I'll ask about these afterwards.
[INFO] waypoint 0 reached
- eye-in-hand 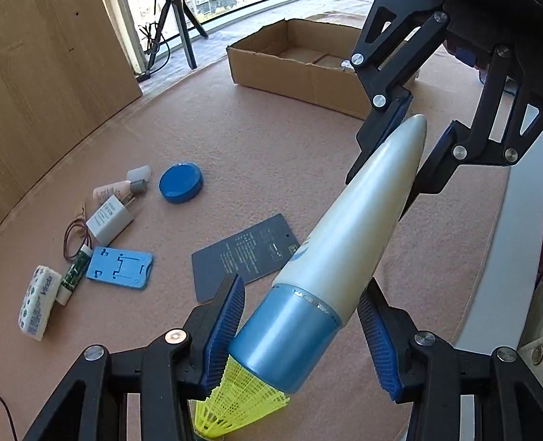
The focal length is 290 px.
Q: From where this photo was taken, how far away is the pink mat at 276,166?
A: ~0.309 metres
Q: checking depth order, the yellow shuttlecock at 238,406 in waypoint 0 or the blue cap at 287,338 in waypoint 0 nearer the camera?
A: the blue cap
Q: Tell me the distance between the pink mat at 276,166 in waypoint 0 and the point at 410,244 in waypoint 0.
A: ~0.161 metres
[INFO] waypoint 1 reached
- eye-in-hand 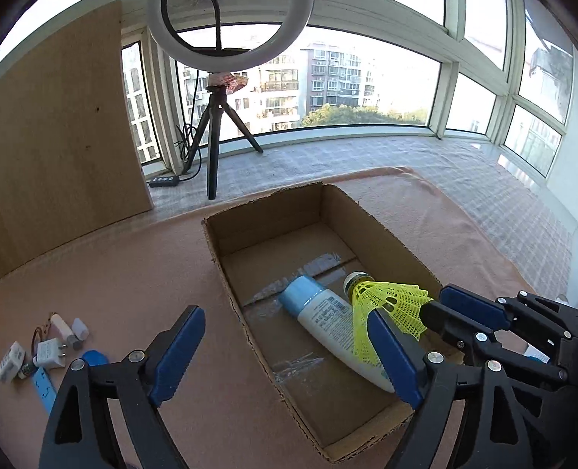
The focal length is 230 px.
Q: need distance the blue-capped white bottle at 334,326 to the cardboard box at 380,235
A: ~0.114 metres
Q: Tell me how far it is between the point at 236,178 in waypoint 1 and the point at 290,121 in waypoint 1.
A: ~0.248 metres
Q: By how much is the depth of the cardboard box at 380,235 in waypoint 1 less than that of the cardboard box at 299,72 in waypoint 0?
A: 0.086 metres
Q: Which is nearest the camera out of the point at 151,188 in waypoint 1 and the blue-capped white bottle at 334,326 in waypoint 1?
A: the blue-capped white bottle at 334,326 in waypoint 1
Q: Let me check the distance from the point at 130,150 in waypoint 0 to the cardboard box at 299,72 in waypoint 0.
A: ~0.255 metres
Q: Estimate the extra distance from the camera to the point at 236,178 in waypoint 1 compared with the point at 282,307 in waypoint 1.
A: ~0.194 metres
